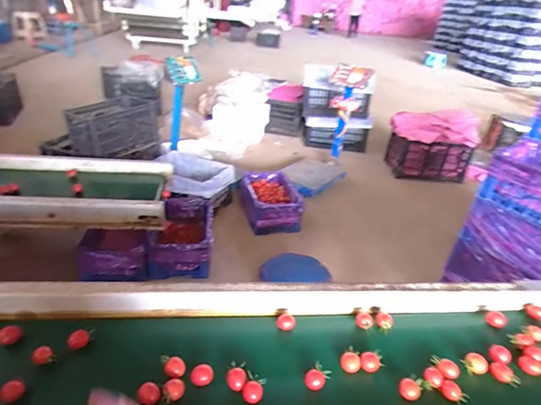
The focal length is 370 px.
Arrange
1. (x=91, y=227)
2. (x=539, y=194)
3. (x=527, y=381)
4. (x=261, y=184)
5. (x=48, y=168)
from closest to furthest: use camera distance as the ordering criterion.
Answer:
(x=527, y=381), (x=539, y=194), (x=91, y=227), (x=48, y=168), (x=261, y=184)

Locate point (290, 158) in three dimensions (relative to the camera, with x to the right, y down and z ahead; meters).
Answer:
(0.158, -0.344, 2.871)

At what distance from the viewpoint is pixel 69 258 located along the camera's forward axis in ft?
4.963

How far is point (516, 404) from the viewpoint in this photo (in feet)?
1.864

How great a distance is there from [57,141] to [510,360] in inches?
92.20

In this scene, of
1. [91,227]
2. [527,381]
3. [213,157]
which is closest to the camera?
[527,381]

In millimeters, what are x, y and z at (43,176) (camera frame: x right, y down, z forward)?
(-981, -113, 1577)

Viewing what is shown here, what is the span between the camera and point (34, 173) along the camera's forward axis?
5.155ft

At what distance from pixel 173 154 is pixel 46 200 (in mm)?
940

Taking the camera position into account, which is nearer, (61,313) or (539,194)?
(61,313)

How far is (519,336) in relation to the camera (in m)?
0.675

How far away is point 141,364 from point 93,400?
0.943 ft

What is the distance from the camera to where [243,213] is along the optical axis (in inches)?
75.82

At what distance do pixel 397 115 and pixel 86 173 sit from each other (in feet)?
6.927

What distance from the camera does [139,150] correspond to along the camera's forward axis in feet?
6.533

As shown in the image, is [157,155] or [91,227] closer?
[91,227]

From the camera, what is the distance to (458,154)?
100.94 inches

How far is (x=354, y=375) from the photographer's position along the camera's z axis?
0.587m

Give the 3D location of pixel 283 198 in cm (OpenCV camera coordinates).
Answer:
(7.4, -2.5, 200.8)

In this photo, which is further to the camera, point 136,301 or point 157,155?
point 157,155

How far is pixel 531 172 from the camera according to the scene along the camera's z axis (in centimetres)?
114.8

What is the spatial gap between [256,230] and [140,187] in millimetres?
593

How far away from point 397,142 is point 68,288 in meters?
2.539
